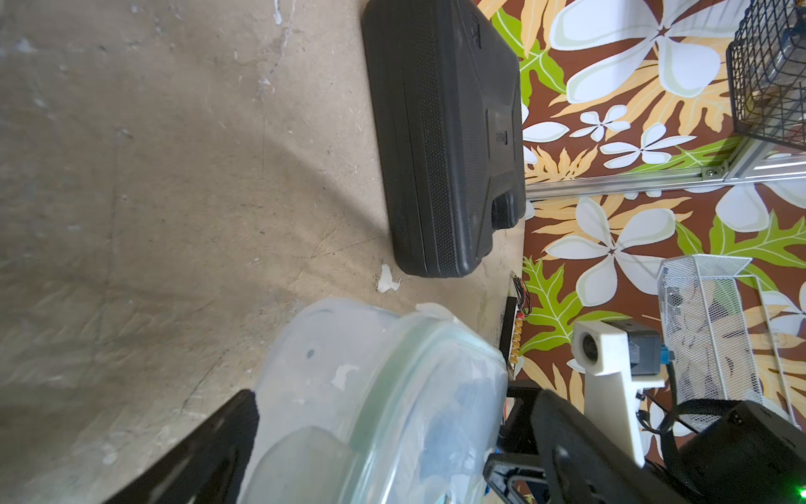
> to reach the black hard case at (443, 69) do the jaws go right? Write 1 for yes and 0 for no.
1
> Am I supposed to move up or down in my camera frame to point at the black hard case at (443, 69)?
I'd say up.
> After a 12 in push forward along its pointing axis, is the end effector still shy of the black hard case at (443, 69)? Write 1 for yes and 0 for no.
0
